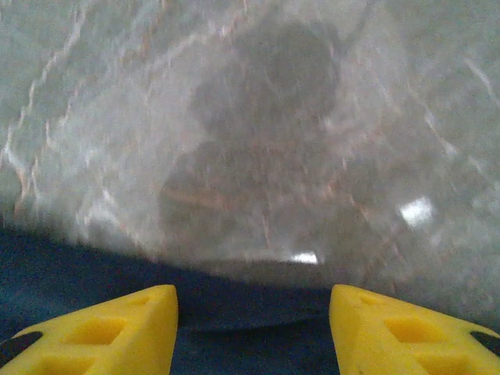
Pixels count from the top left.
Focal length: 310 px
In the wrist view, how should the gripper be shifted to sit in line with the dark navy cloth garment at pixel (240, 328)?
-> left 0.5 centimetres, down 1.9 centimetres
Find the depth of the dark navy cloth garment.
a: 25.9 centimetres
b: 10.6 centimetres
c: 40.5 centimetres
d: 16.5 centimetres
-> b
